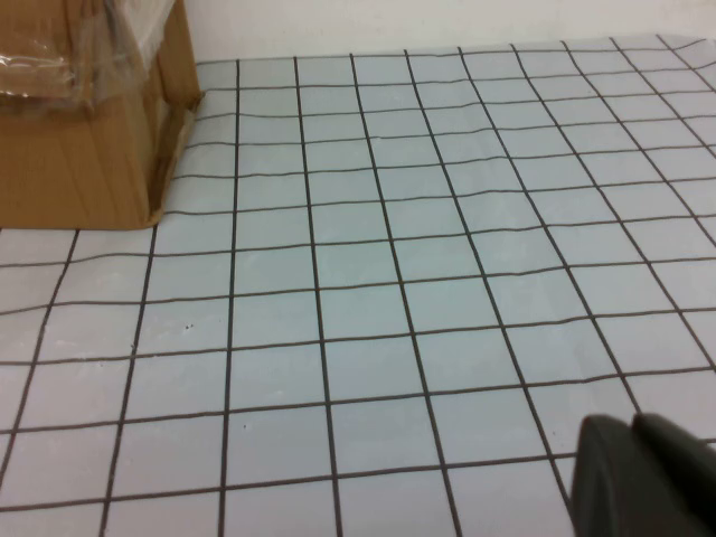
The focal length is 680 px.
<question>How far is point (703, 399) from where the picture was taken?</question>
<answer>approx. 344 mm</answer>
<question>Quick check: how far is the gridded tablecloth located at (393, 281) from point (304, 308)?</question>
<answer>approx. 57 mm</answer>
<question>From where this photo was taken, how far away is the gridded tablecloth located at (393, 281)?</question>
<answer>approx. 403 mm</answer>
<question>From the camera's viewpoint, is point (204, 490) closer in than point (433, 329)? True or false?</question>
<answer>true</answer>
<question>what's the gap in depth from point (304, 308) to point (387, 213)</question>
<answer>approx. 66 mm</answer>
